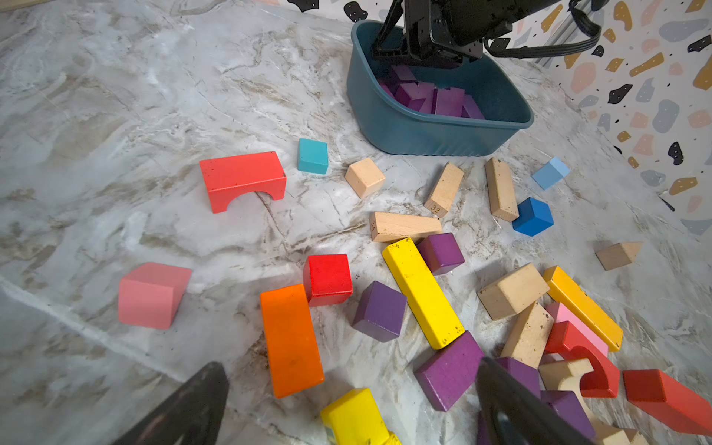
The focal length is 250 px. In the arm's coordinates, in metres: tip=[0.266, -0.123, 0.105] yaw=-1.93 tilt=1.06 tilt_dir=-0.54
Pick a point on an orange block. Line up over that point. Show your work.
Orange block: at (293, 349)
Where the gripper would land: (319, 380)
Gap right in the picture: about -0.017 m
Gap up in the picture: about 0.015 m
Picture right, in the arm's axes = (cos(yaw), sin(yaw)) = (cos(-1.93), sin(-1.93)) = (-0.352, -0.936)
Picture up, in the arm's axes = (-sin(yaw), cos(yaw)) = (0.936, -0.352)
Move = gap right * picture right + gap up * picture up = -0.017 * (-0.352, -0.936) + 0.015 * (0.936, -0.352) = (0.020, 0.011) m
Goal = tip + move = (0.266, -0.123) + (0.020, 0.011) = (0.286, -0.112) m
Length of the move = sqrt(0.020^2 + 0.011^2) = 0.023 m
Lined up before moving (within 0.02 m)? 0.023 >= 0.02, so no
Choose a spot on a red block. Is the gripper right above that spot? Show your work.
Red block: at (236, 175)
Where the gripper would land: (319, 380)
Gap right in the picture: about -0.073 m
Gap up in the picture: about 0.124 m
Picture right, in the arm's axes = (cos(yaw), sin(yaw)) = (cos(-1.93), sin(-1.93)) = (-0.352, -0.936)
Picture up, in the arm's axes = (-sin(yaw), cos(yaw)) = (0.936, -0.352)
Move = gap right * picture right + gap up * picture up = -0.073 * (-0.352, -0.936) + 0.124 * (0.936, -0.352) = (0.142, 0.025) m
Goal = tip + move = (0.266, -0.123) + (0.142, 0.025) = (0.408, -0.098) m
Length of the move = sqrt(0.142^2 + 0.025^2) = 0.144 m
Lined up (within 0.02 m)? 0.144 >= 0.02, so no
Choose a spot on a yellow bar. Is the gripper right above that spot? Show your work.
Yellow bar: at (434, 312)
Where the gripper would land: (319, 380)
Gap right in the picture: about 0.095 m
Gap up in the picture: about 0.048 m
Picture right, in the arm's axes = (cos(yaw), sin(yaw)) = (cos(-1.93), sin(-1.93)) = (-0.352, -0.936)
Picture up, in the arm's axes = (-sin(yaw), cos(yaw)) = (0.936, -0.352)
Move = gap right * picture right + gap up * picture up = 0.095 * (-0.352, -0.936) + 0.048 * (0.936, -0.352) = (0.011, -0.106) m
Goal = tip + move = (0.266, -0.123) + (0.011, -0.106) = (0.277, -0.229) m
Length of the move = sqrt(0.011^2 + (-0.106)^2) = 0.107 m
Lined up (within 0.02 m)? 0.107 >= 0.02, so no
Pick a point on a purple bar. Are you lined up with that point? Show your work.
Purple bar: at (446, 376)
Where the gripper would land: (319, 380)
Gap right in the picture: about 0.099 m
Gap up in the picture: about 0.005 m
Picture right, in the arm's axes = (cos(yaw), sin(yaw)) = (cos(-1.93), sin(-1.93)) = (-0.352, -0.936)
Picture up, in the arm's axes = (-sin(yaw), cos(yaw)) = (0.936, -0.352)
Move = gap right * picture right + gap up * picture up = 0.099 * (-0.352, -0.936) + 0.005 * (0.936, -0.352) = (-0.030, -0.094) m
Goal = tip + move = (0.266, -0.123) + (-0.030, -0.094) = (0.236, -0.217) m
Length of the move = sqrt((-0.030)^2 + (-0.094)^2) = 0.099 m
Lined up (within 0.02 m)? 0.099 >= 0.02, so no
